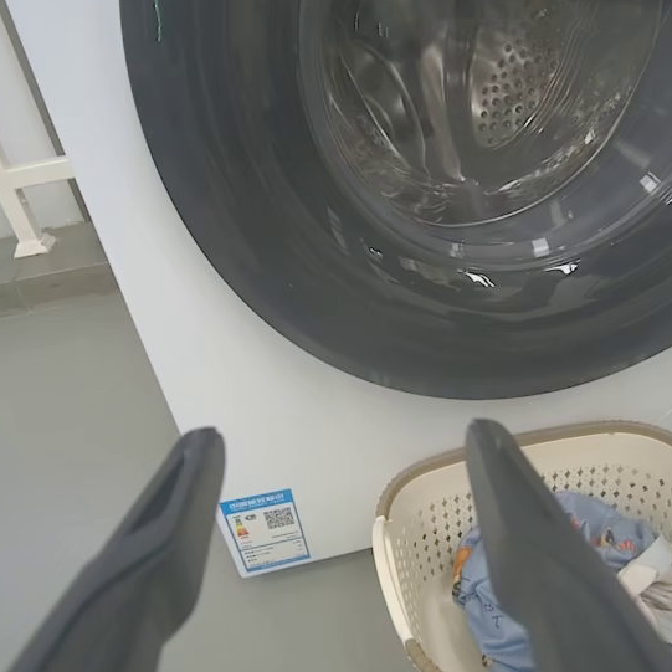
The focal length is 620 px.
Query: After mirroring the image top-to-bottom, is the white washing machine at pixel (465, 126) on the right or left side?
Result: Right
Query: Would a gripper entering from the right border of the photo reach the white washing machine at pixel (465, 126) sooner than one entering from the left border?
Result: Yes
